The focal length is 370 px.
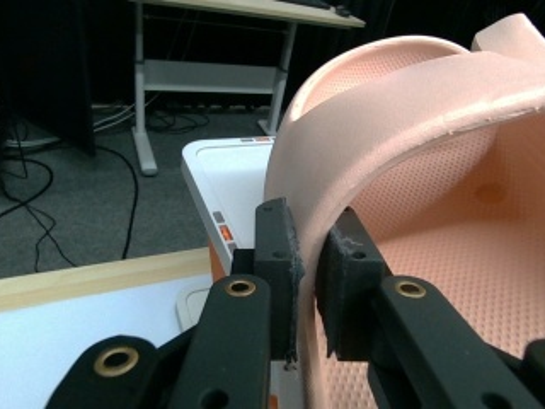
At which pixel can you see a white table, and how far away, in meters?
[11, 358], 0.290 meters

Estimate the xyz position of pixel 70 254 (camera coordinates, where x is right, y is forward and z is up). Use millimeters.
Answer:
(-686, 1244, -171)

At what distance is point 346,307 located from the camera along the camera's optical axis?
7.8 cm

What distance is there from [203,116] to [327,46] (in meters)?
0.893

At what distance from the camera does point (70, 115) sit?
4.727 ft

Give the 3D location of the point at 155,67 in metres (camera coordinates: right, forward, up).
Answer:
(-0.563, 1.773, 0.662)

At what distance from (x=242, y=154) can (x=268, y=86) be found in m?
1.902

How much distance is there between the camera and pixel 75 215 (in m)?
1.389

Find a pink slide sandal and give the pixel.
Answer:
(496,196)

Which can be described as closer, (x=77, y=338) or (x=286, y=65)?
(x=77, y=338)

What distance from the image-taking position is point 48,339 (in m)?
0.307

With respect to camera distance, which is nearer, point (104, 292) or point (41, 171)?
point (104, 292)

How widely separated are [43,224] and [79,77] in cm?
54.5

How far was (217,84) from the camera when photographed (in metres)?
1.942

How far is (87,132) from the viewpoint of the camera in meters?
1.439

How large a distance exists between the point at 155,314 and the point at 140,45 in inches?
62.63

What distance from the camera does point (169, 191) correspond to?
1.619m

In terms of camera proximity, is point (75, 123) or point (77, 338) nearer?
point (77, 338)

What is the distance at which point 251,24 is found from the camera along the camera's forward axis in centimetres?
181.6
